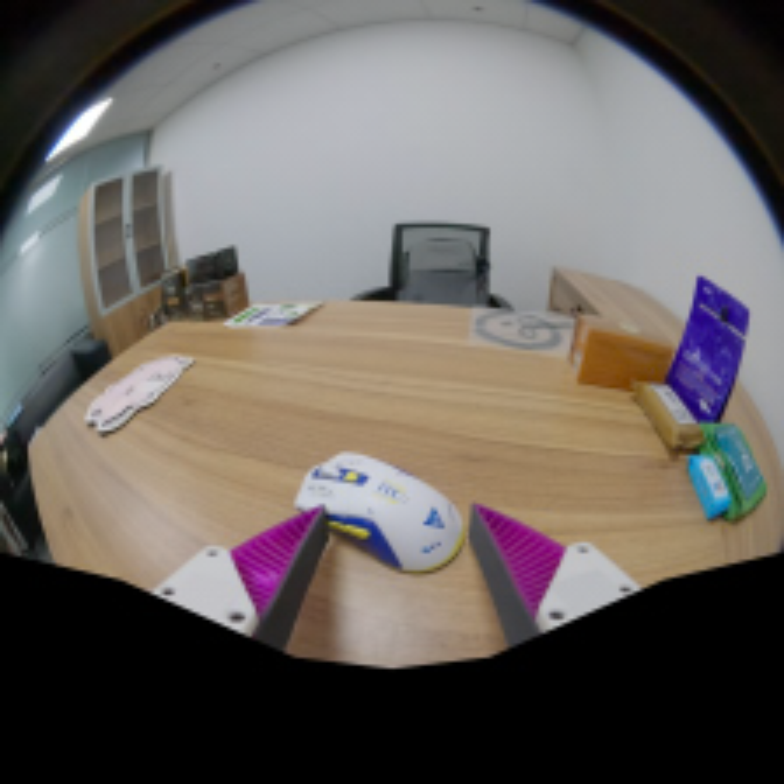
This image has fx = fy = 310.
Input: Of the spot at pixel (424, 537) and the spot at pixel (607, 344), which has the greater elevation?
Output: spot at pixel (607, 344)
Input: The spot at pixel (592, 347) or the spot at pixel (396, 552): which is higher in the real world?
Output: spot at pixel (592, 347)
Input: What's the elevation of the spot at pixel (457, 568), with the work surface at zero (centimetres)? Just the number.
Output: 0.0
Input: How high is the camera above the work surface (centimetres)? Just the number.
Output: 19.0
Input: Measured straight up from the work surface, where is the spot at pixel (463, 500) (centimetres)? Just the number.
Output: 0.0
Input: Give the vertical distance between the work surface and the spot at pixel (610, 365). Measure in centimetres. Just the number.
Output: 3.1
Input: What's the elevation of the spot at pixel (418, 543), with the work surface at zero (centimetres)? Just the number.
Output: 2.3
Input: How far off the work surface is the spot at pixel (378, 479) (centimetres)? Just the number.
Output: 4.3
